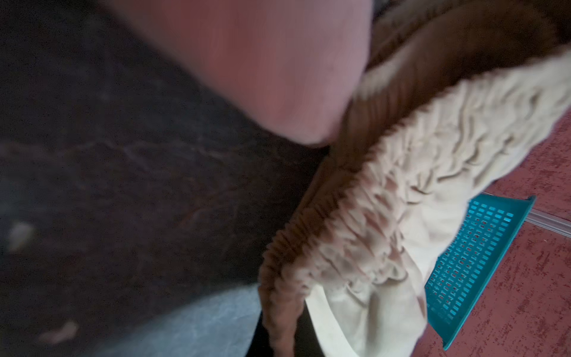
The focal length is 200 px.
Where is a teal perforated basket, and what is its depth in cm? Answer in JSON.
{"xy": [467, 265], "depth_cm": 43.4}
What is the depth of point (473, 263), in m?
0.427
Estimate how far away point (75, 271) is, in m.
0.049
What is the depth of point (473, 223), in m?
0.449
